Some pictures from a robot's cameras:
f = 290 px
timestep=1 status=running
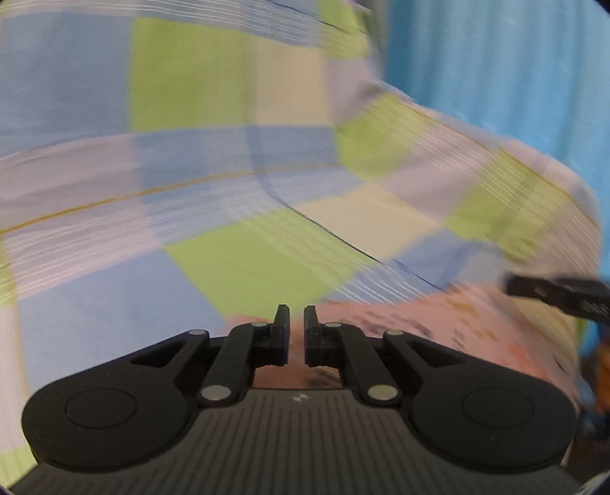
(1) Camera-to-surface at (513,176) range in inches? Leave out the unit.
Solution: 13.7
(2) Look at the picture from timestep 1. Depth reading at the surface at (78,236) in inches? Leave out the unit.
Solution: 9.1
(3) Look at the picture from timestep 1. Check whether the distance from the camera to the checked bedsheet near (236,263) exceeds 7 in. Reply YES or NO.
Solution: YES
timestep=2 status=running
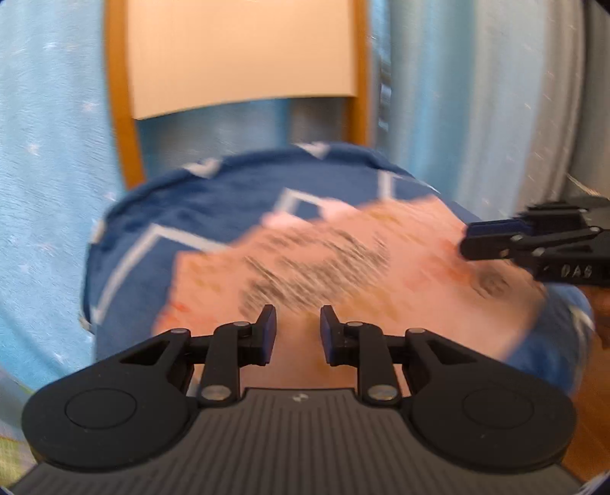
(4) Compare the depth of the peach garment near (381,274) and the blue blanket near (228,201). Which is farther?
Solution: blue blanket
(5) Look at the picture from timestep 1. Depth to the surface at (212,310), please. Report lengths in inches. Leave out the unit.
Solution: 8.5
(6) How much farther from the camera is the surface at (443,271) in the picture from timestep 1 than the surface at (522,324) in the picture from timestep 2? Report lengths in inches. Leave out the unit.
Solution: 5.2
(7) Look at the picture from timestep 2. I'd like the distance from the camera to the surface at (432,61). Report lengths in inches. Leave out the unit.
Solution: 14.6
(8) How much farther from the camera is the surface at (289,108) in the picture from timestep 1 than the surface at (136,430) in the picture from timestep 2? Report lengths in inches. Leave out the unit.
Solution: 15.0
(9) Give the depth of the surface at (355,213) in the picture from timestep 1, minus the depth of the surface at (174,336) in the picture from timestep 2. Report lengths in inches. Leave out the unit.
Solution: 11.8
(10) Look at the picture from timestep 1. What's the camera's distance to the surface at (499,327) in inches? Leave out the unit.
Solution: 7.5
